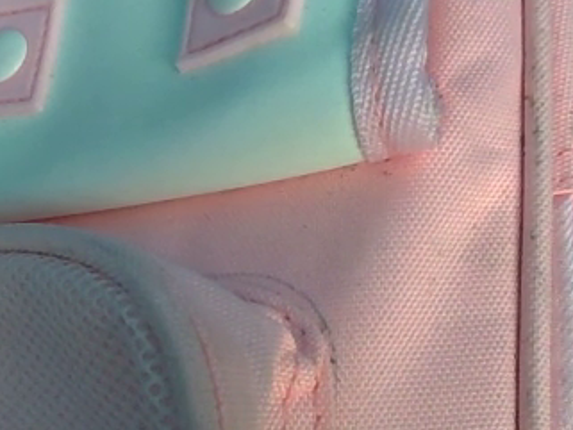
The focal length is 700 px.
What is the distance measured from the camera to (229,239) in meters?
0.112

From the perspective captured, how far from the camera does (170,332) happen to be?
0.080 metres

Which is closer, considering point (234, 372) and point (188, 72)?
point (234, 372)

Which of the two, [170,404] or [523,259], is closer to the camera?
[170,404]

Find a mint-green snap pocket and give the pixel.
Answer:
(147,61)

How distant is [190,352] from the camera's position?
0.258ft

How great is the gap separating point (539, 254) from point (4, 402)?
8.0cm

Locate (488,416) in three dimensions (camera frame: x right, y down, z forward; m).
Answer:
(0.029, 0.029, 0.101)

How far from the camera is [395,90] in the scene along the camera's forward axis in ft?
0.344

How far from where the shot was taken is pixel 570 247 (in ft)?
0.364

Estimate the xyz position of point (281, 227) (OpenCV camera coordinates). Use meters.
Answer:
(-0.001, 0.002, 0.111)

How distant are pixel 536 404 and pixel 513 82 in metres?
0.049

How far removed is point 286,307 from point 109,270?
0.091 ft

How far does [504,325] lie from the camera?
0.106 meters

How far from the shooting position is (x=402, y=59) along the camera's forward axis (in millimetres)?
106

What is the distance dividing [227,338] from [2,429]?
0.034 metres

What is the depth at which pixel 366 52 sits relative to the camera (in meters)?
0.107
